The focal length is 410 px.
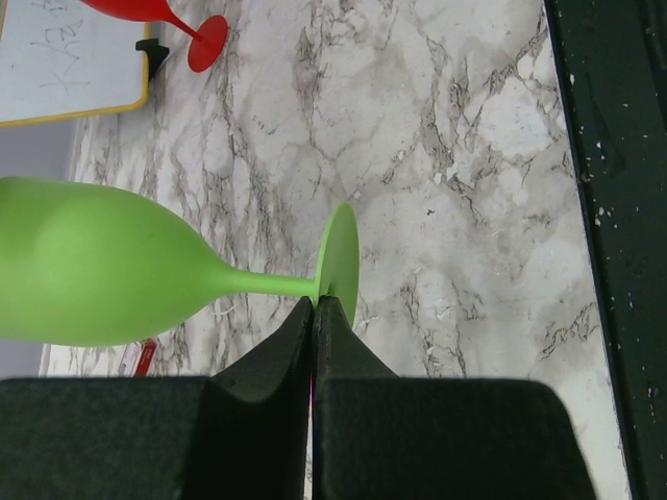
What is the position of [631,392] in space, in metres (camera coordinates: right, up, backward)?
(0.149, -0.069, -0.205)

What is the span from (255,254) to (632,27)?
31.7cm

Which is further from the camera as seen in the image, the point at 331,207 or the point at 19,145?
the point at 19,145

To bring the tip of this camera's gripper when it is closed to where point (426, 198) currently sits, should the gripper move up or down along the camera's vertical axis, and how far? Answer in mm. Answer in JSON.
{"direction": "up", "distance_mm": 59}

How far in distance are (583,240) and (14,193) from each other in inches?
11.27

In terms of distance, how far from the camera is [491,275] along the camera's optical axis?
256 mm

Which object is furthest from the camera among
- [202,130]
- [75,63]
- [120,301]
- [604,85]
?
[75,63]

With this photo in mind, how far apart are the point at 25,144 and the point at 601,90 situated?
2.600ft

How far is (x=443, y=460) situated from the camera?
0.030m

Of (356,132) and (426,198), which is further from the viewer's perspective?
(356,132)

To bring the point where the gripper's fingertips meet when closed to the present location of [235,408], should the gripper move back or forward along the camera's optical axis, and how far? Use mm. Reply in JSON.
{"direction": "back", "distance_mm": 110}

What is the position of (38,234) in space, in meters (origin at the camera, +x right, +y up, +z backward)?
(-0.121, 0.008, -0.164)

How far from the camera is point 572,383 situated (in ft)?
0.722

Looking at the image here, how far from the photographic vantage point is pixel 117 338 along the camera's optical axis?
0.176 m

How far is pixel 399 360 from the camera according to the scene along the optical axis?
281 mm

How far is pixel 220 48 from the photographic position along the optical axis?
0.481 meters

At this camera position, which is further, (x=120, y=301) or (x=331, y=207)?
(x=331, y=207)

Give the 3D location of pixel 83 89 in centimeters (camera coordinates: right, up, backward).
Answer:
(-32.9, 21.6, -52.5)

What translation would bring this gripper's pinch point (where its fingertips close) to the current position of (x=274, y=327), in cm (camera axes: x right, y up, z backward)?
(-4.7, -4.4, -20.3)

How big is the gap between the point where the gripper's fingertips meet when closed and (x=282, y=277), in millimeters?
32

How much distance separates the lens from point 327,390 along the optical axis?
0.034 m

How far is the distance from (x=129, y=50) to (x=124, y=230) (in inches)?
19.48

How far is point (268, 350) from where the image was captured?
0.309ft

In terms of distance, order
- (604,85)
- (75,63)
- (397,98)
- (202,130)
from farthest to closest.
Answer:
(75,63) > (202,130) > (397,98) > (604,85)

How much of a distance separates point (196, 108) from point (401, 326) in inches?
14.76

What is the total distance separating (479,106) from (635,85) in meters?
0.088

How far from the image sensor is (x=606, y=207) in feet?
0.743
